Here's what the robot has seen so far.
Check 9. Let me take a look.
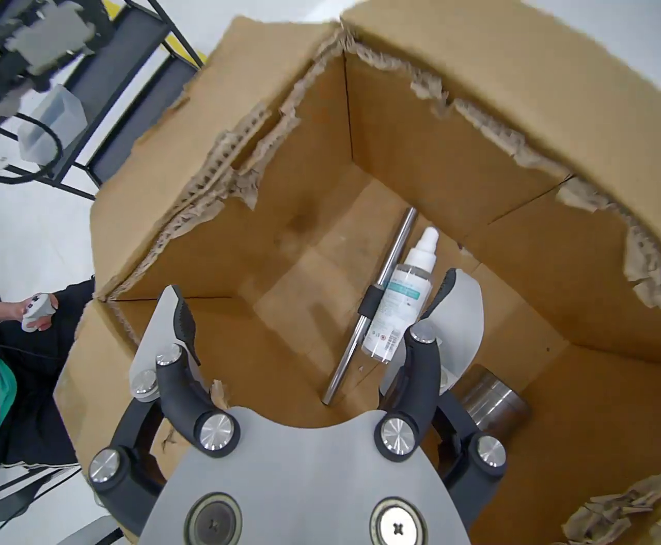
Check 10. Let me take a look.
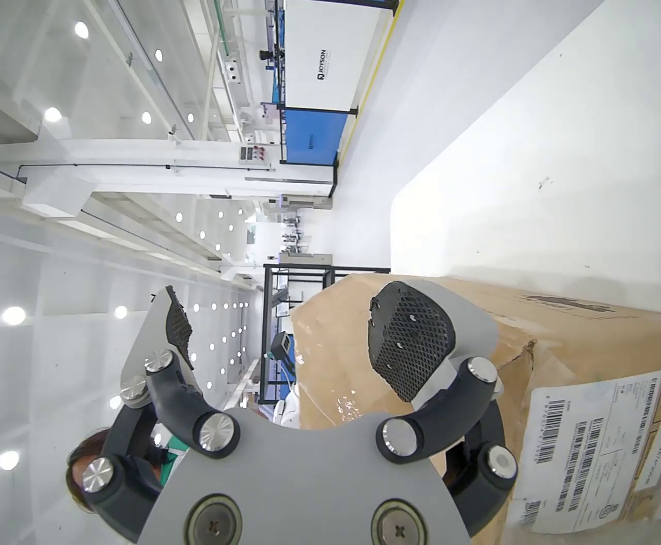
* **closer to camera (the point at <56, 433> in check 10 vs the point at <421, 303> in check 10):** The point at <421, 303> in check 10
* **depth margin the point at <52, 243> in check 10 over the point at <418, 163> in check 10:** 152.9 cm
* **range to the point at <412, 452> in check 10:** 5.3 cm
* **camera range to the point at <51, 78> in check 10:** 266.2 cm
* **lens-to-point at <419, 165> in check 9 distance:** 19.9 cm
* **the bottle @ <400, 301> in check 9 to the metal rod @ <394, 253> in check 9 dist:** 7.4 cm
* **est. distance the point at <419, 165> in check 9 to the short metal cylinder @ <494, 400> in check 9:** 20.5 cm
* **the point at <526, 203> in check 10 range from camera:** 25.7 cm
